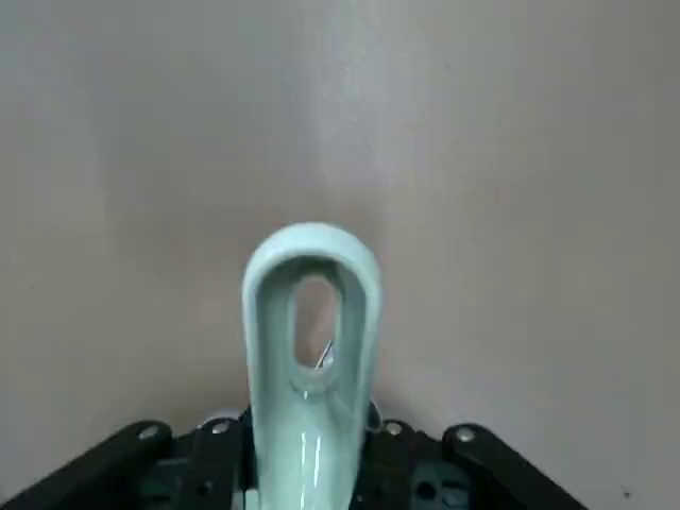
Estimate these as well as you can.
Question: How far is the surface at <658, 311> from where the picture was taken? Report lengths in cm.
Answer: About 22.1 cm

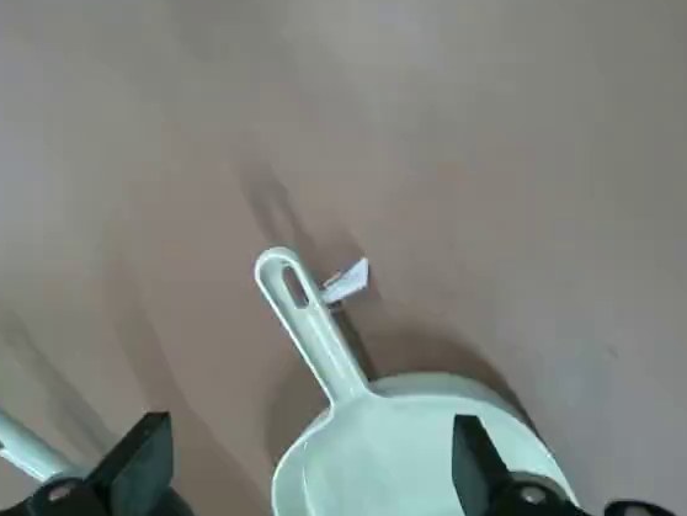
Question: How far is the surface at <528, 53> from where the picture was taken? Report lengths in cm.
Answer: About 33.4 cm

